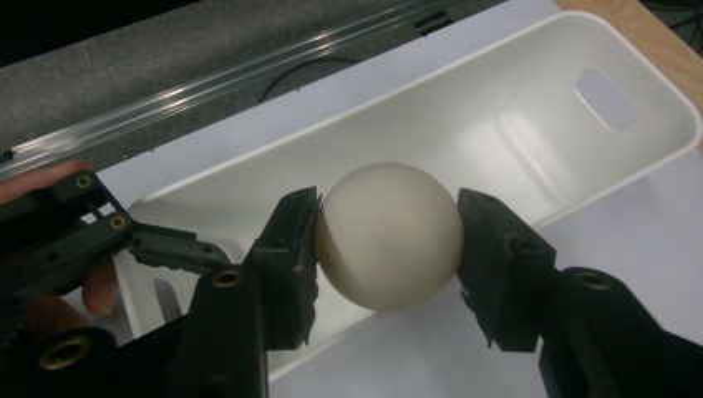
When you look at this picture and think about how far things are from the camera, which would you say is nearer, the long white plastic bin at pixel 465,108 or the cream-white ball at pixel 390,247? the cream-white ball
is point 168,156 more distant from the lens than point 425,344 yes
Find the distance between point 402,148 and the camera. 10.0 inches
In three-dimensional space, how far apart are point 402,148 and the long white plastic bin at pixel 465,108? 2.0 inches
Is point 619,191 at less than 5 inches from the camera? no
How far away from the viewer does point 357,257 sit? 3.5 inches
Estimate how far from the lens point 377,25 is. 48.7 inches
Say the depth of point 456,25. 12.7 inches
